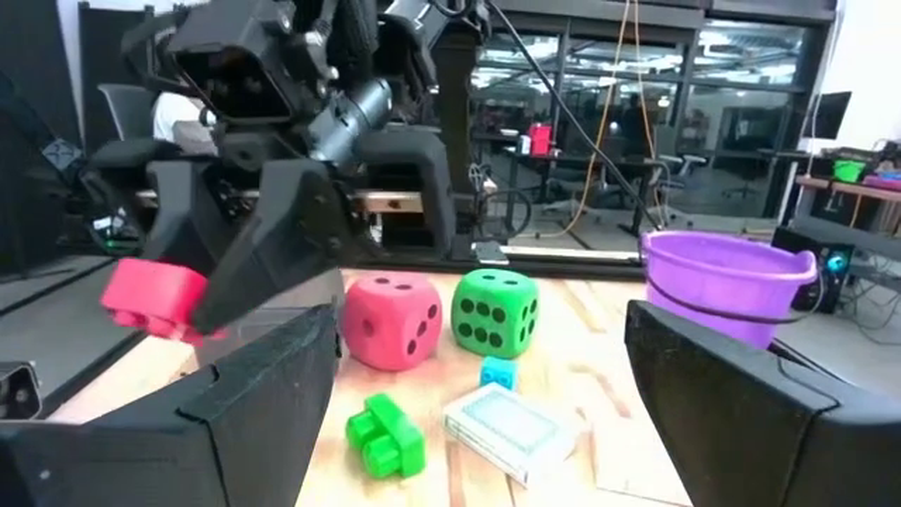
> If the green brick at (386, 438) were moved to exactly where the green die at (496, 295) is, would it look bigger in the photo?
no
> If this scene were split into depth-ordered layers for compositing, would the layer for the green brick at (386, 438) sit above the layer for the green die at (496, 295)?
yes
